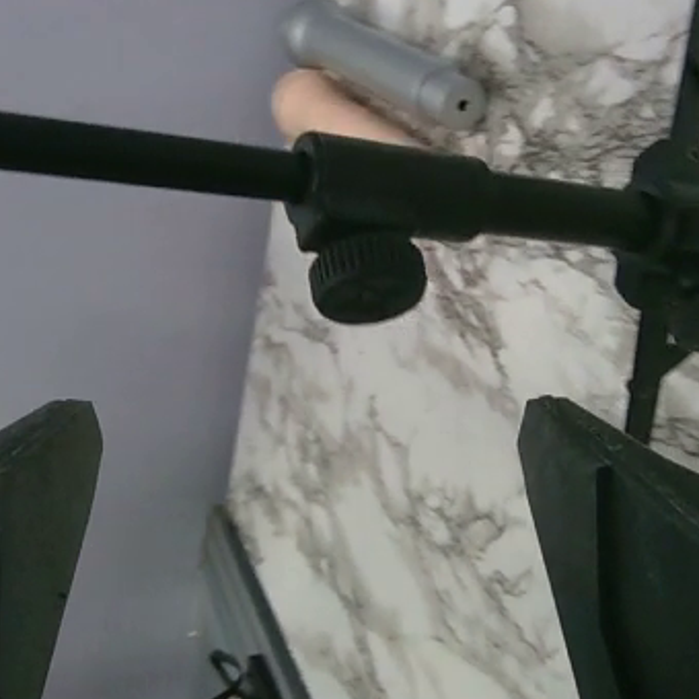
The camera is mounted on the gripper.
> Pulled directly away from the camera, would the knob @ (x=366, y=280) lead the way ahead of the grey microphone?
No
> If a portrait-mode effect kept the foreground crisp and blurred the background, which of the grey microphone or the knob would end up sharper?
The knob
